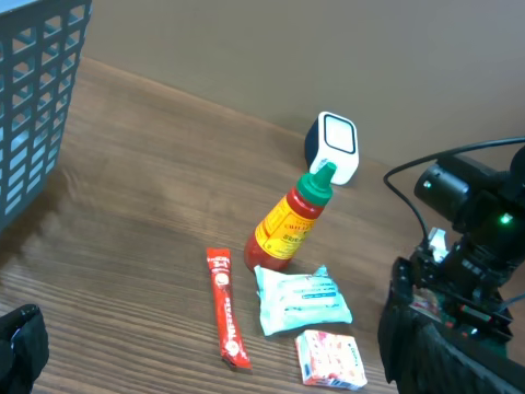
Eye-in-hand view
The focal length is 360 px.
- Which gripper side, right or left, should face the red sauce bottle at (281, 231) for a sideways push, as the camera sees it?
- right
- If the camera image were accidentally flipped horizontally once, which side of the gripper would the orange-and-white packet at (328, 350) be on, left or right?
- left
